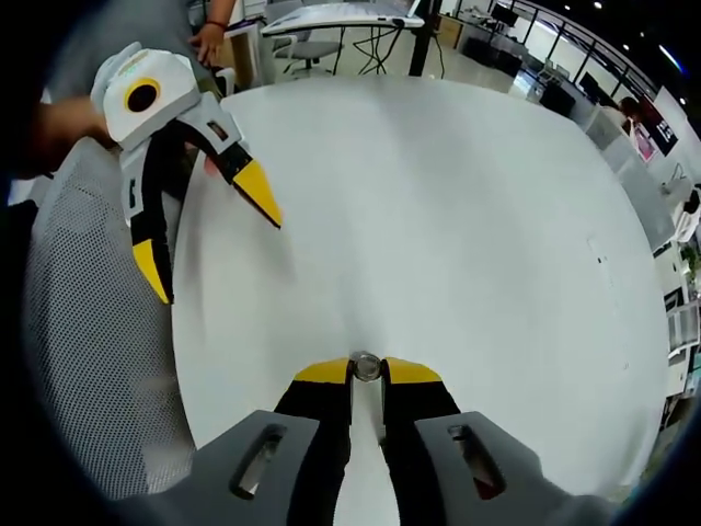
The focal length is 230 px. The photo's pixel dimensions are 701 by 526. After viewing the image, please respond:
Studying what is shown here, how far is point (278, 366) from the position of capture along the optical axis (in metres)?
0.16

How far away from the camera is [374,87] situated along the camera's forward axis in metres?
0.35

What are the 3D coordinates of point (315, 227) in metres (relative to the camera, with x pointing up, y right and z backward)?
(0.031, -0.041, -0.215)

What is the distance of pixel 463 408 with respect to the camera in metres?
0.15

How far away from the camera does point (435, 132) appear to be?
0.30m

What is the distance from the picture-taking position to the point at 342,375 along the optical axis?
0.09 meters

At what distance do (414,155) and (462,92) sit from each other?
321mm

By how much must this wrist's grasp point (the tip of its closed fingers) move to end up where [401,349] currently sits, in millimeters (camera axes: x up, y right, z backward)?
(-10, 30, -50)

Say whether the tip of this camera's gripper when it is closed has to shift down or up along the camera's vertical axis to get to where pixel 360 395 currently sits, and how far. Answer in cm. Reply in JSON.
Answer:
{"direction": "down", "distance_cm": 4.3}

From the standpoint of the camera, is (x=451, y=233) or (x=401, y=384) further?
(x=451, y=233)

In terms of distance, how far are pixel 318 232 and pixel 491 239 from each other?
183 millimetres

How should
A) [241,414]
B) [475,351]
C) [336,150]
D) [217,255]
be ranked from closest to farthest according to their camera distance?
[241,414]
[475,351]
[217,255]
[336,150]

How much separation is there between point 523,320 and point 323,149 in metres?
0.30

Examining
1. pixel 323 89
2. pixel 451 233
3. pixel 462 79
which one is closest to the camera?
pixel 451 233

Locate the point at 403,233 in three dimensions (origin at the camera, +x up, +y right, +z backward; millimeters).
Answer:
(25, 42, -218)

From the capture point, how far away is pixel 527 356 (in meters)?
0.17

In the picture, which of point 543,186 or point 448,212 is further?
point 543,186

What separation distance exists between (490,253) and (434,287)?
80mm

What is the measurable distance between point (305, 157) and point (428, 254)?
0.593 feet

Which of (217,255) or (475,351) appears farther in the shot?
(217,255)

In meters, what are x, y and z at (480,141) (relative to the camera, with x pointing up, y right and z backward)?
(0.190, 0.195, -0.302)

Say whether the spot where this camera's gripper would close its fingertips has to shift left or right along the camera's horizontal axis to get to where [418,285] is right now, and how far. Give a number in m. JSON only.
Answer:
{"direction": "right", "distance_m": 0.048}

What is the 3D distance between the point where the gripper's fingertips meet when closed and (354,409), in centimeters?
6.1

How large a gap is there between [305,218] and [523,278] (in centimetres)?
24.0

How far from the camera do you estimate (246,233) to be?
0.683 ft

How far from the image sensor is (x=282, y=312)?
18.1 cm

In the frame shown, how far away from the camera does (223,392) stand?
14.8 centimetres
